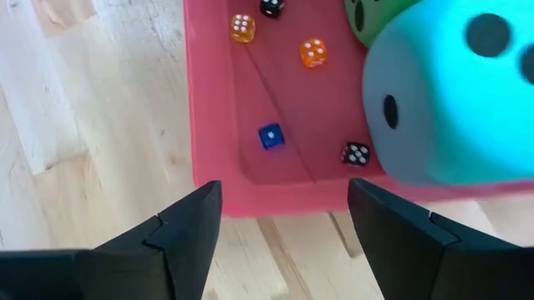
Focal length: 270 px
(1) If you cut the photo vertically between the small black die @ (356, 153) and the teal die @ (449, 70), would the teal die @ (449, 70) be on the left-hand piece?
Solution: no
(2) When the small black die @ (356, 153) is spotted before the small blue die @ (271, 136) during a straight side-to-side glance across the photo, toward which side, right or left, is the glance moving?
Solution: left
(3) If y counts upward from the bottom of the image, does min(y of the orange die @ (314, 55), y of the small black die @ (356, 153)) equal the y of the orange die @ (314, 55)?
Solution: no
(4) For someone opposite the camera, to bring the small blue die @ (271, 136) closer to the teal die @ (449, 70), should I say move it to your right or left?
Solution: left
